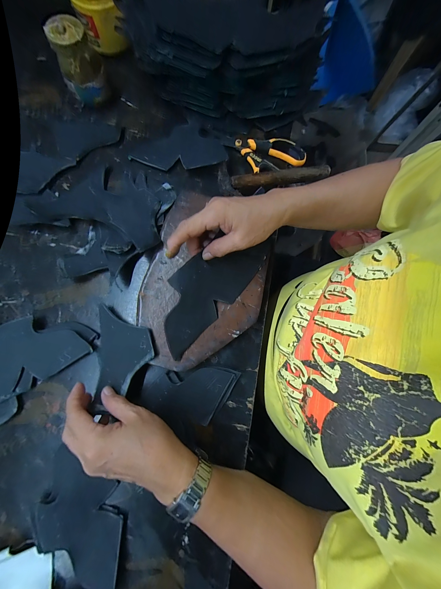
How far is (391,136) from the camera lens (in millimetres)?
1182

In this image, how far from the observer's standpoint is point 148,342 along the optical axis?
0.954 ft

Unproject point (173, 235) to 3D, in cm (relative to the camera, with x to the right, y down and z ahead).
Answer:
(-5.5, -7.0, 25.4)

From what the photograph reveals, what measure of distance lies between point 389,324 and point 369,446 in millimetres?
95

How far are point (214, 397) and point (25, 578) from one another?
0.913ft

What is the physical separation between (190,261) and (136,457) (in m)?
0.223

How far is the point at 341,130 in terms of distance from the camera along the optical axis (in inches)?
50.99

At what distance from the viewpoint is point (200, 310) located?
0.302m

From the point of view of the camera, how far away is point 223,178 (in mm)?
348

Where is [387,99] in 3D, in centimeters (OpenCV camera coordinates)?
(88.6, -103.3, 114.1)

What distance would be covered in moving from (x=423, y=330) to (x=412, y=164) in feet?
0.674

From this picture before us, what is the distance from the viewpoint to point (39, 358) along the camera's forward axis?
29.4 centimetres

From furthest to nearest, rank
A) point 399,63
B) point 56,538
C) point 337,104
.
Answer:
1. point 337,104
2. point 399,63
3. point 56,538

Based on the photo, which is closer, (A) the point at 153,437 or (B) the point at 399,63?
(A) the point at 153,437

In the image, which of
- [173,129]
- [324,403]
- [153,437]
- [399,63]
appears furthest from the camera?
[399,63]

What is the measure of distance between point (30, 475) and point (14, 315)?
0.213m

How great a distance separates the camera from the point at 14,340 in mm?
292

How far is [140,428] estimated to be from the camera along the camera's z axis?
22.2 centimetres

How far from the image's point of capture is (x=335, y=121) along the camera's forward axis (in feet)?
4.260

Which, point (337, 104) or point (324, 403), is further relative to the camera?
point (337, 104)

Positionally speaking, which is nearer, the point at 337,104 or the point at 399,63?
the point at 399,63

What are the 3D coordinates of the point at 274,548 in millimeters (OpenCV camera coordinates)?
(53, 248, 210)

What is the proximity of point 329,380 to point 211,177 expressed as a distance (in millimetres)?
362
